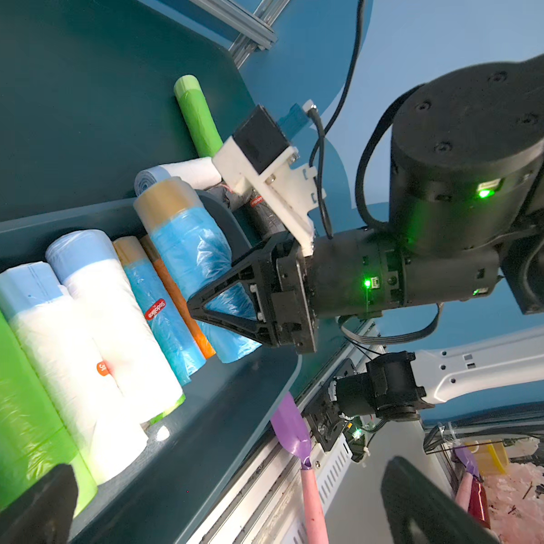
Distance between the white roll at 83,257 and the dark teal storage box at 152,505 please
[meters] 0.197 meters
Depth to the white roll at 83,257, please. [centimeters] 22.6 centimeters
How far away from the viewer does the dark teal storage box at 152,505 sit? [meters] 0.256 meters
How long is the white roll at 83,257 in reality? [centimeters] 14.3 centimeters
